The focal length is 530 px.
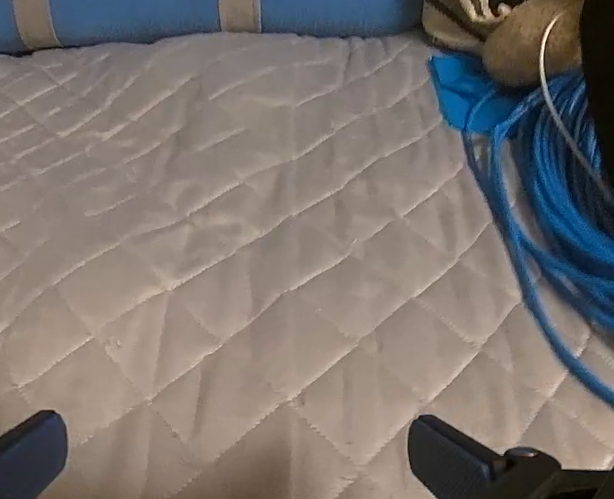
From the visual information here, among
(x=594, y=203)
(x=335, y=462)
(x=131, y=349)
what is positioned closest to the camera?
(x=335, y=462)

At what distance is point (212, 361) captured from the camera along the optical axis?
0.246 metres

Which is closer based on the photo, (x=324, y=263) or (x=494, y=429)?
(x=494, y=429)

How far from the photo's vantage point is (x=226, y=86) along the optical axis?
42.0cm

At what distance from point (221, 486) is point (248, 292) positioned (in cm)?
10.3

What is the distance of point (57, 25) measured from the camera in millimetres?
492

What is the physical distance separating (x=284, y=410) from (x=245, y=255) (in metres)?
0.096

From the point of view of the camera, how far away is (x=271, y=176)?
0.346 meters

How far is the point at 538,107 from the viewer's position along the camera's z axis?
38.1 centimetres

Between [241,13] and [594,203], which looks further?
[241,13]

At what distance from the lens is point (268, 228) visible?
0.311m

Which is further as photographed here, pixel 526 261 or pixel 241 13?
pixel 241 13

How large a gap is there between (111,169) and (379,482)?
0.267 metres

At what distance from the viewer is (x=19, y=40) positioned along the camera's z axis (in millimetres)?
502

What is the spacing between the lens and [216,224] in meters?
0.311

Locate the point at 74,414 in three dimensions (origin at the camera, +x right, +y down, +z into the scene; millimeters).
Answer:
(-103, 74, 221)

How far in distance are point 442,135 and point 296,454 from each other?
0.265 m

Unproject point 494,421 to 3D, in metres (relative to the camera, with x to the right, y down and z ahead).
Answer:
(0.086, 0.075, 0.229)

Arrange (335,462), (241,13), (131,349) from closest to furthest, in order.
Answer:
(335,462), (131,349), (241,13)

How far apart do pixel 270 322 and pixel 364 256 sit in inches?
2.68

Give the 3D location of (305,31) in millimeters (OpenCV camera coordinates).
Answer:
(3, -212, 504)

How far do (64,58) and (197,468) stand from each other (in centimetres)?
45.4

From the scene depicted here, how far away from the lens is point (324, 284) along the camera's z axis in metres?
0.282
